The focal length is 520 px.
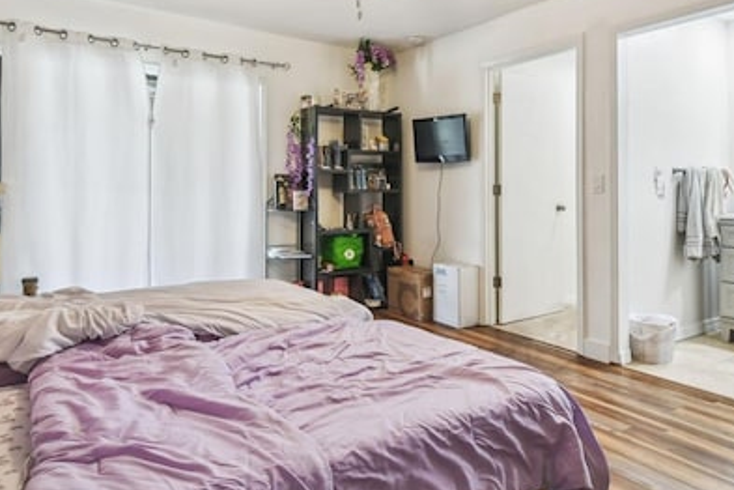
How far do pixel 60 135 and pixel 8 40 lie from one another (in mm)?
673

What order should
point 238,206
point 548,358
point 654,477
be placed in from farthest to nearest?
point 238,206
point 548,358
point 654,477

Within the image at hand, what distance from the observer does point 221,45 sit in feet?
13.6

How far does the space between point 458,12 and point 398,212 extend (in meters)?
1.93

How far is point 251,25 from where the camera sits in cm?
417

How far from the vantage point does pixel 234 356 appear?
1.85 metres

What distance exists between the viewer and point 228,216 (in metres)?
4.24

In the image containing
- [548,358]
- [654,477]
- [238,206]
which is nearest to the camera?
[654,477]

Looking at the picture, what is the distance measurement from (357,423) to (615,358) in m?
2.69

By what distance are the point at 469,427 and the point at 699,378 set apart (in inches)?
99.3

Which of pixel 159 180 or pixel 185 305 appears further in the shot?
pixel 159 180

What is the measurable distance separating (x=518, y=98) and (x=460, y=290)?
168cm

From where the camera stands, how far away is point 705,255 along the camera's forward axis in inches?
156

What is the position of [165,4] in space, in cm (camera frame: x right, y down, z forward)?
(-148, -177, 370)

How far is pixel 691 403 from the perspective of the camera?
113 inches

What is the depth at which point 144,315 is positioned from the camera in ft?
6.99

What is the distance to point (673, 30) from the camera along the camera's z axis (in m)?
3.87

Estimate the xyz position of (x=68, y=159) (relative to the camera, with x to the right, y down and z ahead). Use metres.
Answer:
(-2.05, -0.60, 3.57)

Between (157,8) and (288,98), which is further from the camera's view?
(288,98)

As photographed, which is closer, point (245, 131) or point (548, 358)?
point (548, 358)

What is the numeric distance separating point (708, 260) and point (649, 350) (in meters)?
1.35

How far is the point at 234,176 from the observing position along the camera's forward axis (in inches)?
167

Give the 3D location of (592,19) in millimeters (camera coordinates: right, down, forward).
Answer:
(1485, -1485, 3282)
